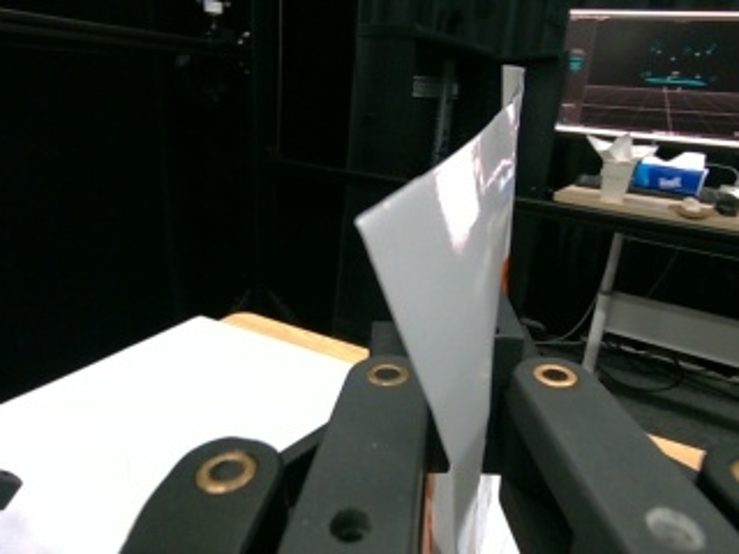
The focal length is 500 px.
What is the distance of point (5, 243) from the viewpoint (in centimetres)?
108.4

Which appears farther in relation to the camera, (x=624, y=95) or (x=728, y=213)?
(x=624, y=95)

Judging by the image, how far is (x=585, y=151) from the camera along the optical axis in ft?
6.176

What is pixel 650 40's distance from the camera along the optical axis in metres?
1.414

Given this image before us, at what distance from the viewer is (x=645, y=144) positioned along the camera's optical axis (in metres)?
1.495

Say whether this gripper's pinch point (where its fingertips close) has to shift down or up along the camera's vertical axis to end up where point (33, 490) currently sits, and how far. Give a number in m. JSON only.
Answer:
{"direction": "down", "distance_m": 0.160}

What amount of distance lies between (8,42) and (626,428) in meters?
1.291

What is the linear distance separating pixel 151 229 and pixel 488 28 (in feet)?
4.880

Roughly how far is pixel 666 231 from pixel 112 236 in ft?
4.265

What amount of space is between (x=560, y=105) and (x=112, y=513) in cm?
160.1

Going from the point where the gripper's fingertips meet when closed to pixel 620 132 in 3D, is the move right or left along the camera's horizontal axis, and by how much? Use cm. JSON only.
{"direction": "right", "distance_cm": 76.5}

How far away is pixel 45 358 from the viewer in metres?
1.208

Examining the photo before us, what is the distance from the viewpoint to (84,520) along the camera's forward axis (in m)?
0.381

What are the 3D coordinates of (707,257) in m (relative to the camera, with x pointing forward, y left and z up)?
(1.718, -1.213, 0.071)

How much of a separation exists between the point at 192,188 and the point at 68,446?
1.128m

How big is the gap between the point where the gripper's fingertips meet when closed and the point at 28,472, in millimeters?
458

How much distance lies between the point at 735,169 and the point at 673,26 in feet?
1.552

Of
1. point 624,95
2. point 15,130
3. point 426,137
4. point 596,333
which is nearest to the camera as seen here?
point 15,130

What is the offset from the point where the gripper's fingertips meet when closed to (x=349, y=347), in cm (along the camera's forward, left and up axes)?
(55.6, 4.0, -8.5)

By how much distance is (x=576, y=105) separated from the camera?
154.6cm

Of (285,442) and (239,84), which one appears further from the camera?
(239,84)

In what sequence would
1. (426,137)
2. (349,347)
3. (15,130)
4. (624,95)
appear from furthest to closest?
(426,137), (624,95), (15,130), (349,347)

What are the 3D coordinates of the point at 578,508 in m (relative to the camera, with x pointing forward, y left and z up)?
(0.053, -0.023, -0.025)

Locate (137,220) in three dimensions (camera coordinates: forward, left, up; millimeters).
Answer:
(1344, 604, 148)

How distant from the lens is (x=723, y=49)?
134.6 centimetres

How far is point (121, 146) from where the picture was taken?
1.264 meters

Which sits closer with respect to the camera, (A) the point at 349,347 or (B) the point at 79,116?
(A) the point at 349,347
